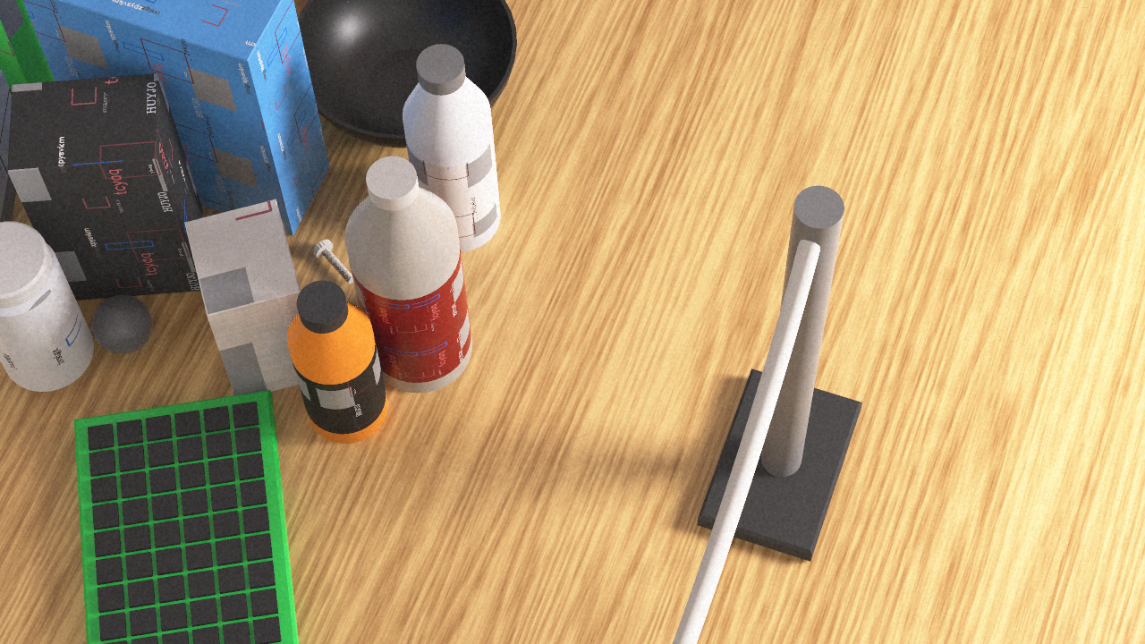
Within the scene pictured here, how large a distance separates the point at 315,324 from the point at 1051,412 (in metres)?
0.489

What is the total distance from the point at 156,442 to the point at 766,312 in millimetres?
415

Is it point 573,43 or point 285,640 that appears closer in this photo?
point 285,640

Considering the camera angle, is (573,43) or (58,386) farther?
(573,43)

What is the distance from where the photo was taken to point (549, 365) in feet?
4.794

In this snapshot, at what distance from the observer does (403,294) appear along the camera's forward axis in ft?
4.382

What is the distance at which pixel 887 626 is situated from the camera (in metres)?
1.368

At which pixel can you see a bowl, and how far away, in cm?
(385, 51), 158.1 cm

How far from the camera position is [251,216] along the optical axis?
138.2cm

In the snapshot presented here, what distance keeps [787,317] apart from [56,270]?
1.611 ft

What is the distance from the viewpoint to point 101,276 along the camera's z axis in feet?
4.811

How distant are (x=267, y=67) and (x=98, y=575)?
33.8 centimetres

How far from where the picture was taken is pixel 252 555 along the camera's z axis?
1381 millimetres

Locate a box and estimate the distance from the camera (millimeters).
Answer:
(106,183), 1367 millimeters

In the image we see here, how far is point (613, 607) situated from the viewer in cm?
137.8

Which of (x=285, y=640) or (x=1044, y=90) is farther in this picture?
(x=1044, y=90)

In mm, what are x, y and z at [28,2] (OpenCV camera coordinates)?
(-343, -201, 1372)

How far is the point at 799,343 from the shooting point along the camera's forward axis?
48.87 inches

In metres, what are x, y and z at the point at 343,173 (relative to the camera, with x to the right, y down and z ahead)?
(-0.161, -0.105, 1.537)
